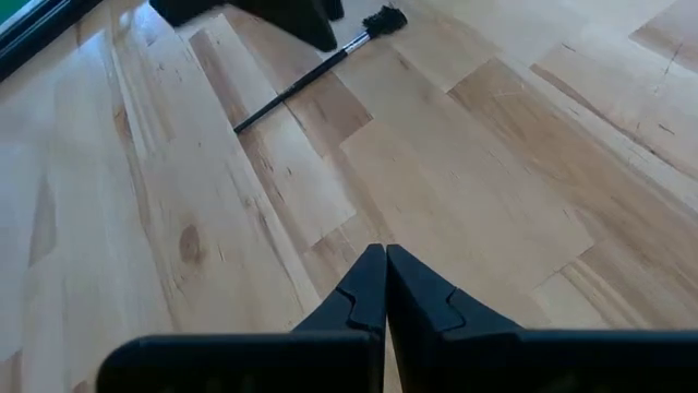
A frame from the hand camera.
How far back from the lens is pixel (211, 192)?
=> Maybe 10.2 inches.
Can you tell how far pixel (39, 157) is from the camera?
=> Close to 14.4 inches.
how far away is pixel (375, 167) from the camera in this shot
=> 8.6 inches from the camera.
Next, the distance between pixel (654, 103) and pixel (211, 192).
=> Best guess: 10.7 inches.
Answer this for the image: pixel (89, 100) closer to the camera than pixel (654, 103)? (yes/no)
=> no
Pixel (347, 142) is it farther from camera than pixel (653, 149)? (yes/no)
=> yes
